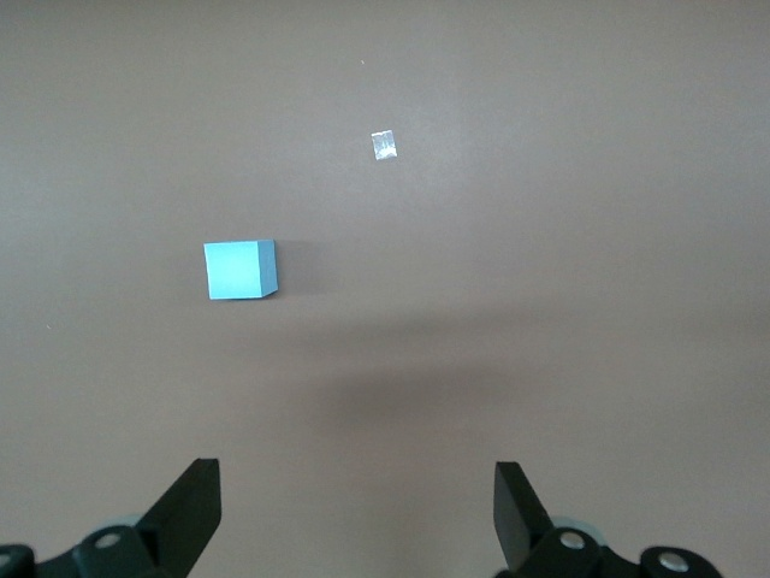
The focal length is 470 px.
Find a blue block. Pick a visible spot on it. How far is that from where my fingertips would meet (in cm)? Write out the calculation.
Where the fingertips would meet: at (359, 470), depth ≈ 16.4 cm
Blue block: at (242, 271), depth ≈ 49.7 cm
Forward = object depth − fingertip depth = 49.7 − 16.4 = 33.3 cm
Right of the fingertips ≈ -14.6 cm
Down from the fingertips ≈ -8.6 cm
Straight-line distance = √(forward² + right² + down²) = √(33.3² + (-14.6)² + (-8.6)²) = 37.4 cm
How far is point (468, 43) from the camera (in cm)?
50.6
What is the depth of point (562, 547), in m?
0.10
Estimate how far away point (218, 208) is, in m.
0.55
